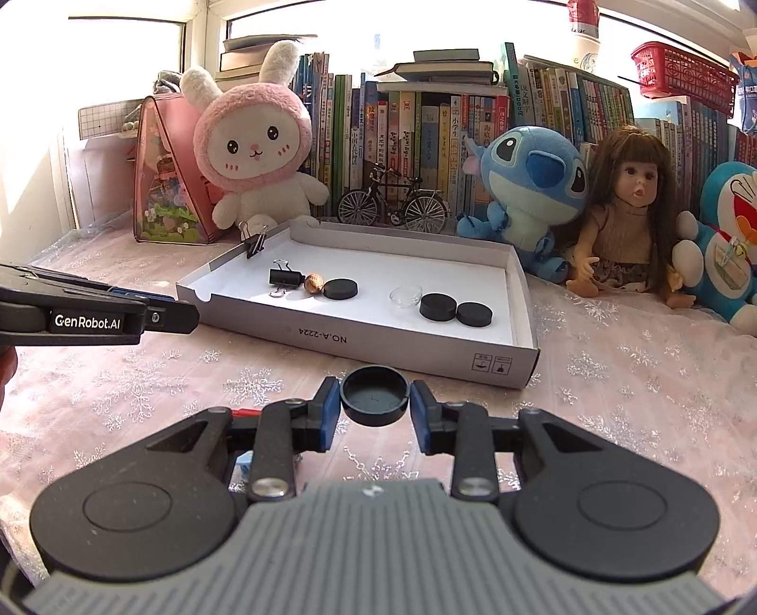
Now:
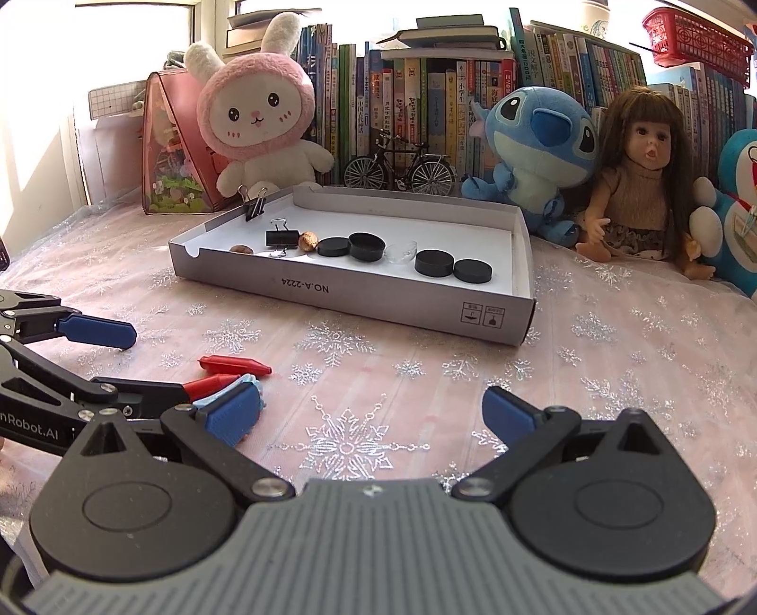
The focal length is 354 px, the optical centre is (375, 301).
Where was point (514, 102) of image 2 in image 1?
[509, 143]
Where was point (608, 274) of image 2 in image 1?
[597, 310]
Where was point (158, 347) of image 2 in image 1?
[178, 396]
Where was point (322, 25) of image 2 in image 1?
[319, 54]
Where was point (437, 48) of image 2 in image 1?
[433, 82]
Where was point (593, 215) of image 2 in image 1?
[582, 253]
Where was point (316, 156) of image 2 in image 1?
[312, 189]
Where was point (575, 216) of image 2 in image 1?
[564, 252]
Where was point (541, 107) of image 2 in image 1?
[536, 149]
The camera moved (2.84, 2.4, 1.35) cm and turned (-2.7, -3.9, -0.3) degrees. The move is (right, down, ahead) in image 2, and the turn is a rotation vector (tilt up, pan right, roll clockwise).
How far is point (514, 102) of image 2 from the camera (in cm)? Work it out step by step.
In image 1: (509, 143)
Lens distortion: too large to triangulate
Depth ≈ 34.5 cm
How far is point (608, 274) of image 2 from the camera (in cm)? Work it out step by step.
In image 1: (597, 310)
Lens distortion: too large to triangulate
Depth ≈ 30.2 cm
